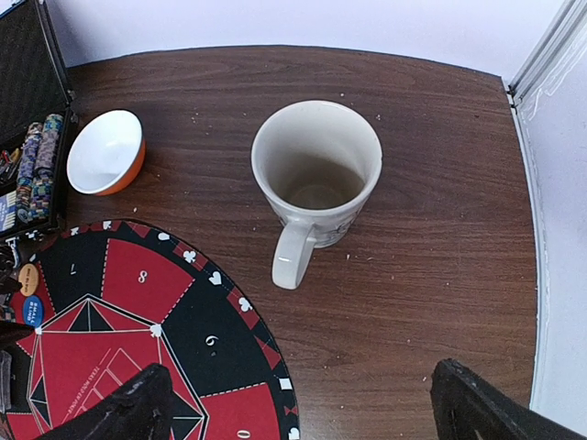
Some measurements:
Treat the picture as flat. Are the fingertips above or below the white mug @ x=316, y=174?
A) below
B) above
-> A
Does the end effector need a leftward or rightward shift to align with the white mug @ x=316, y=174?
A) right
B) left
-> A
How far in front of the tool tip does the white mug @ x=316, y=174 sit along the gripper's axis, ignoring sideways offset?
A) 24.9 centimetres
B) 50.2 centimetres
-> A
